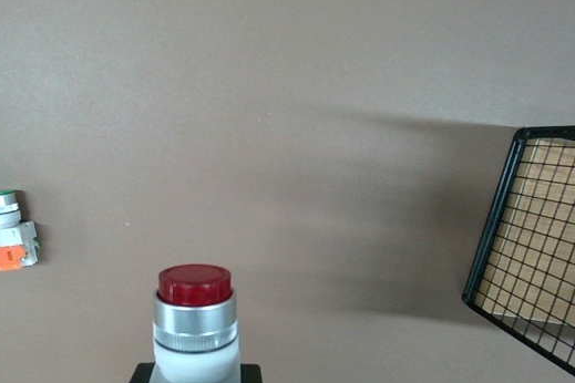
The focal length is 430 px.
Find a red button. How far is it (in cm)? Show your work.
Position in the image: (187, 286)
Edge pixels: (158, 285), (230, 285)
Size in the image = 230 - 158 = 72 px
True size: about 2.2 cm
Distance from the camera = focal length * true size / size in the image = 430 * 2.2 / 72 = 13.1 cm
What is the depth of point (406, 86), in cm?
34.3
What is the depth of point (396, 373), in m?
0.407
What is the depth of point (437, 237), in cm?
37.5
